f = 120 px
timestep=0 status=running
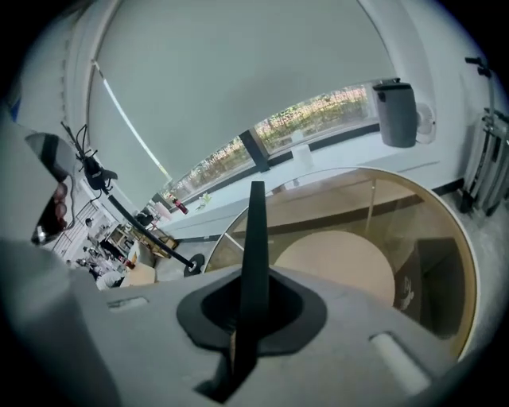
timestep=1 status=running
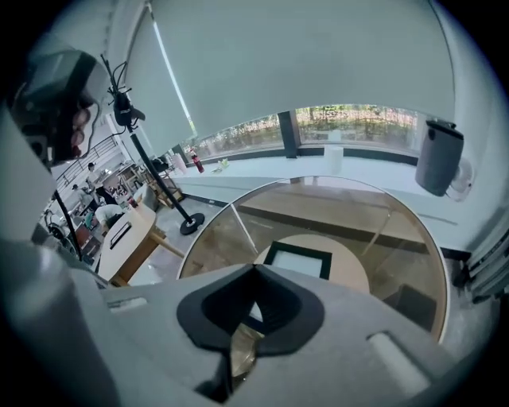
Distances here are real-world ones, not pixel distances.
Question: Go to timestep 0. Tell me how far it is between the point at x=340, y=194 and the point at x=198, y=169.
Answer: 1.231 meters

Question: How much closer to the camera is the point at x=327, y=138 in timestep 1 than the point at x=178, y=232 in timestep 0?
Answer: 0.717 meters

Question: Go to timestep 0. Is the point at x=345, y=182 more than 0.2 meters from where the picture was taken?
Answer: yep

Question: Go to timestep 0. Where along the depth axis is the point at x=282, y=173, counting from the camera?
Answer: 0.683 meters

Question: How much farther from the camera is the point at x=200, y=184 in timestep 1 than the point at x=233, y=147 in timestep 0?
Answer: 0.281 meters

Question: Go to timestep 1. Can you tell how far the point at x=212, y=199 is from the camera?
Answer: 1.310 meters

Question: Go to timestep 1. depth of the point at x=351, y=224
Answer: 0.380 meters

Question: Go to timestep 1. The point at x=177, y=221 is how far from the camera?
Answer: 1.444 meters

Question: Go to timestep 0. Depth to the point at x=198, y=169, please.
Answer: 1.161 meters

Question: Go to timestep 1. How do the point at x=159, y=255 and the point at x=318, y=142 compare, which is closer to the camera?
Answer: the point at x=318, y=142

